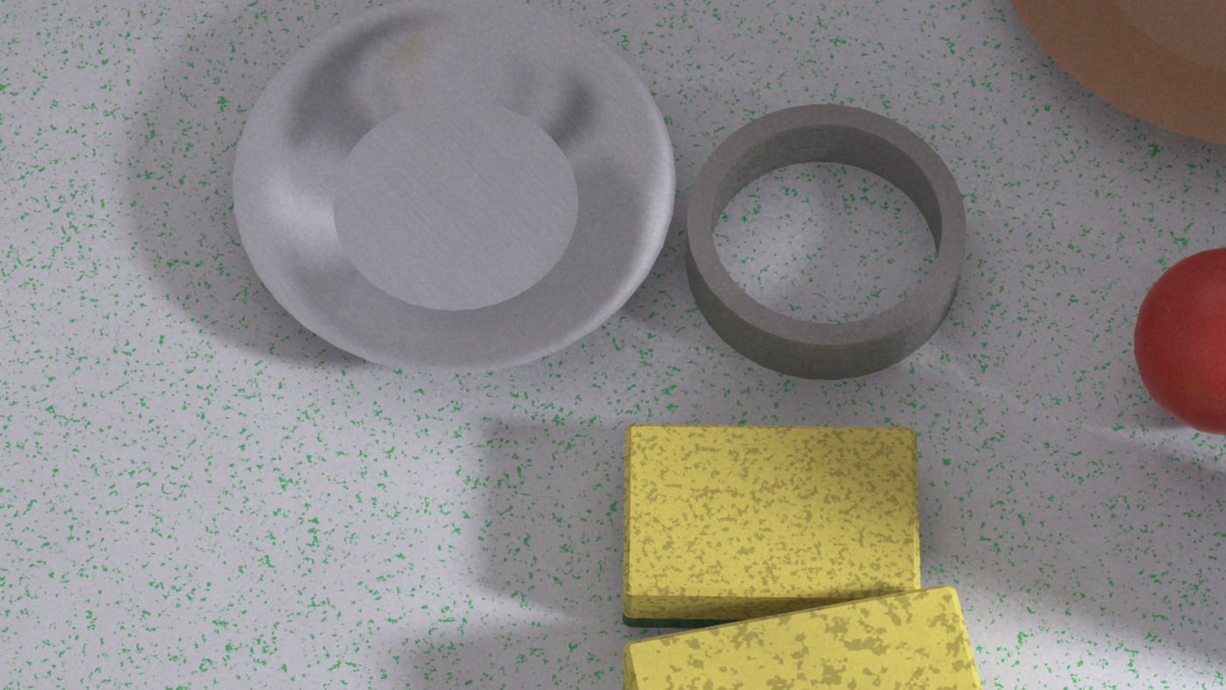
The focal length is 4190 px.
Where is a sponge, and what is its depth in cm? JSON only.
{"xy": [764, 520], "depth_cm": 131.9}
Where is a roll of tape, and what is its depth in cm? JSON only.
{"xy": [841, 145], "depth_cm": 140.5}
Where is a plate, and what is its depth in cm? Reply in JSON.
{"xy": [454, 185], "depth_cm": 140.5}
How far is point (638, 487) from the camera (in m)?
1.32
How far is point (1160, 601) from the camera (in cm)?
133.6
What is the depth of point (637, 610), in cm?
131.9
